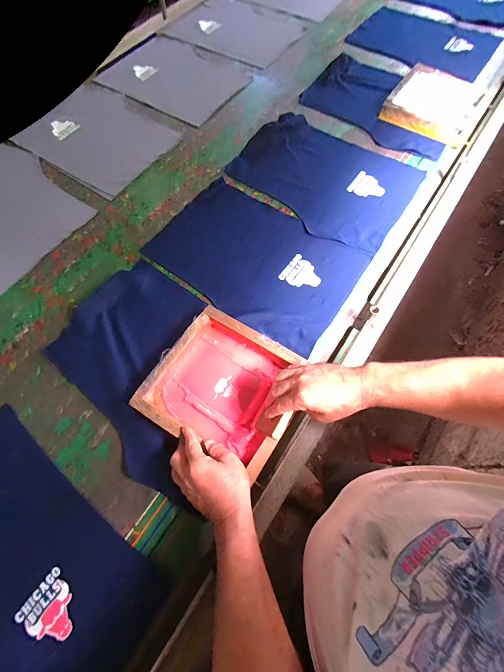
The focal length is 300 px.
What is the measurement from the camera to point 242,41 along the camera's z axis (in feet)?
3.52

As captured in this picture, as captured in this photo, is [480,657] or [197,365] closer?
[480,657]

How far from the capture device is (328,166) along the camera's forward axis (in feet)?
2.78

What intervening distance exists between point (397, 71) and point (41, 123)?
46.20 inches

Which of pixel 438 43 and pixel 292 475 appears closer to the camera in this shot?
pixel 292 475

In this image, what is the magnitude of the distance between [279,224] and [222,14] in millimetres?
1085

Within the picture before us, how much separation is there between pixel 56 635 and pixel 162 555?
0.17 meters

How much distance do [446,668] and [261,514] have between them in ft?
1.15

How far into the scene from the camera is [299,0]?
4.011 ft

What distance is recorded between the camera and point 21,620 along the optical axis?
461mm

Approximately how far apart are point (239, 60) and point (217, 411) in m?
1.20

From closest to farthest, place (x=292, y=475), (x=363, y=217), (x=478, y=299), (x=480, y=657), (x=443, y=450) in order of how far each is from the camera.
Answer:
(x=480, y=657), (x=292, y=475), (x=363, y=217), (x=443, y=450), (x=478, y=299)

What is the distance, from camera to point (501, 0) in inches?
45.35

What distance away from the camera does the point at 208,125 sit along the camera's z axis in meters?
0.93

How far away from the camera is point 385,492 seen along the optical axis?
1.175ft

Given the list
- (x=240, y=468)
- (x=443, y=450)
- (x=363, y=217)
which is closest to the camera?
(x=240, y=468)

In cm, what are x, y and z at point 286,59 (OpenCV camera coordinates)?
(12.2, -97.8, 106.8)

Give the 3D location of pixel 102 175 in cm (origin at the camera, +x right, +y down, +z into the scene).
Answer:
(-41.9, -44.9, 84.8)

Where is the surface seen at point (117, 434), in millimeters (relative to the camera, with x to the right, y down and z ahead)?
(-258, 190, 580)

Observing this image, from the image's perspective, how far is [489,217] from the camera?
1.92 metres

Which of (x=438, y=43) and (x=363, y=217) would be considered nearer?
(x=363, y=217)

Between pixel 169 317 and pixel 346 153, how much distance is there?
0.69 m

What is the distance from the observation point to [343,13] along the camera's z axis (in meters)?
1.14
